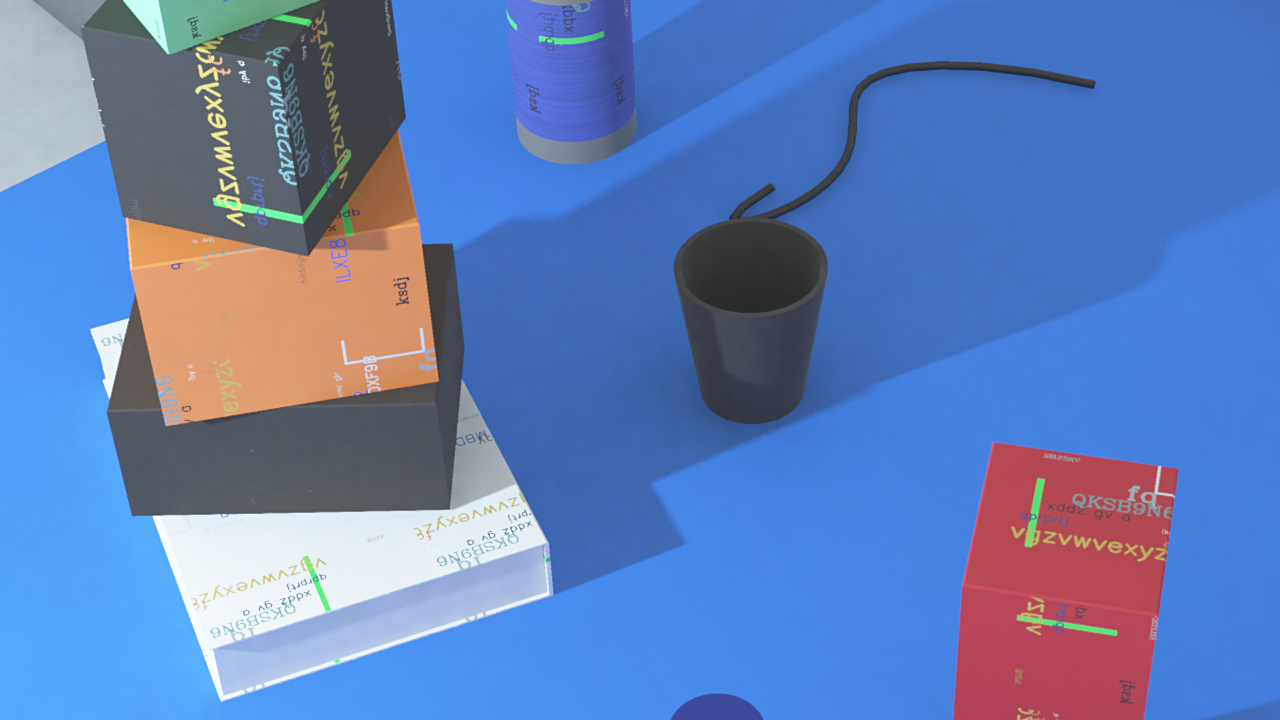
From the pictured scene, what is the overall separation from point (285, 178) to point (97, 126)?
5.979 ft

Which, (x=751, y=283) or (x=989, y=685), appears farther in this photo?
(x=751, y=283)

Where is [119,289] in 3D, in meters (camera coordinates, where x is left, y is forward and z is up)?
(0.266, 1.309, 0.036)

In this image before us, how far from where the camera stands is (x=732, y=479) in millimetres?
1190

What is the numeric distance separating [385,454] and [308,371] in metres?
0.06

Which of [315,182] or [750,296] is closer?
[315,182]

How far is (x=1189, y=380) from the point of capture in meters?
1.23

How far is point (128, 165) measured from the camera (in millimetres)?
1028

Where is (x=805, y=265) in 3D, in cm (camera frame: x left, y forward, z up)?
(-7.8, 120.5, 4.5)

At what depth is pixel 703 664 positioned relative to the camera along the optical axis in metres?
1.11

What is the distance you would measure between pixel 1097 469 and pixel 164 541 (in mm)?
464

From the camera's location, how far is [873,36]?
4.753ft

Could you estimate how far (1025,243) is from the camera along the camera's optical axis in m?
1.31

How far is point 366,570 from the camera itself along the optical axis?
1109 mm

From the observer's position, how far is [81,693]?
3.637 feet

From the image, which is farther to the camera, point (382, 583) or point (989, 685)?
point (382, 583)

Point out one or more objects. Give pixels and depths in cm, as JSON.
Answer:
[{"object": "cup", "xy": [751, 347], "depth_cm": 117.4}]

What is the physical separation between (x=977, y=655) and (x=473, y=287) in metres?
0.47
